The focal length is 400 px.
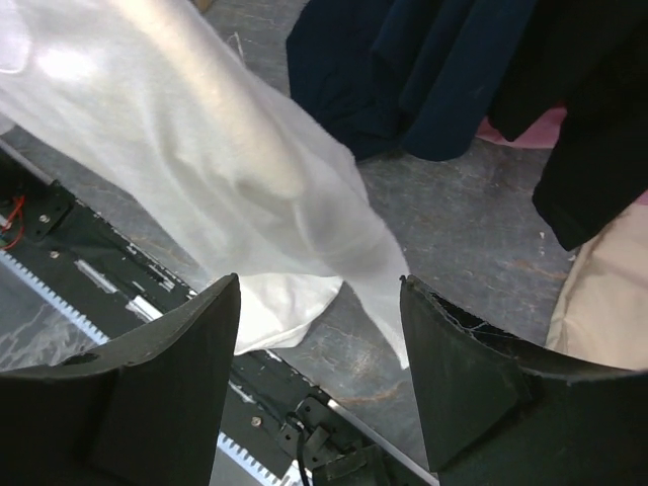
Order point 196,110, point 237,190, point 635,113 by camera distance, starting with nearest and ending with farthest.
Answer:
point 196,110 → point 237,190 → point 635,113

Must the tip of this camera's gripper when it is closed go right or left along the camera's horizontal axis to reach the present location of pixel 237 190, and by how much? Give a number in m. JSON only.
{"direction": "left", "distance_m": 0.025}

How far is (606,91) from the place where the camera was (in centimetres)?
25.8

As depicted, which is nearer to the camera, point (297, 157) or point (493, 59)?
point (297, 157)

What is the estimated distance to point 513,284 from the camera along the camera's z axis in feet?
1.63

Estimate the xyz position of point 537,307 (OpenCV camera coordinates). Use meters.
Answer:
(0.267, 0.079, 0.491)

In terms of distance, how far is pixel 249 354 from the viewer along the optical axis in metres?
0.50

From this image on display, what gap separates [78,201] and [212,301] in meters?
0.54

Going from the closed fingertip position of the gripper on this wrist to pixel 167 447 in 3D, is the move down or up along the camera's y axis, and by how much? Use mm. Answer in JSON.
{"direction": "down", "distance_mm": 25}

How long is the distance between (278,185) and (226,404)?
443mm

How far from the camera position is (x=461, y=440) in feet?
0.28

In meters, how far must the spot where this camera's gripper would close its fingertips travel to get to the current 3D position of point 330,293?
0.35

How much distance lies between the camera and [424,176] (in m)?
0.53

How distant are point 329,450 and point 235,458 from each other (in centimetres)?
11.5

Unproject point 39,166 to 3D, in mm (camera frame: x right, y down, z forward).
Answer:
(-408, -112, 562)

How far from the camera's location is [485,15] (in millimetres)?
219

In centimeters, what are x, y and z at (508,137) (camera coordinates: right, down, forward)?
(15.3, -8.8, 32.4)

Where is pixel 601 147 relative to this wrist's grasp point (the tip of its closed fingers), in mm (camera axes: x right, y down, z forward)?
(180, -79, 101)

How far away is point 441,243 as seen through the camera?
0.51 metres

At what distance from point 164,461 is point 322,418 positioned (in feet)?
1.39

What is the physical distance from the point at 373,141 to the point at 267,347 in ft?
0.97

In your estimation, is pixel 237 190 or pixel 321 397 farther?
pixel 321 397

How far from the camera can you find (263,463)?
18.44 inches

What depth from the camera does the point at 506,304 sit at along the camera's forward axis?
49.4 centimetres

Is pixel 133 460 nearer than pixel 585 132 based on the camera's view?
Yes

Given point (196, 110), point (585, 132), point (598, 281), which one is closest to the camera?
point (196, 110)

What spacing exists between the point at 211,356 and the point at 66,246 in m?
0.53
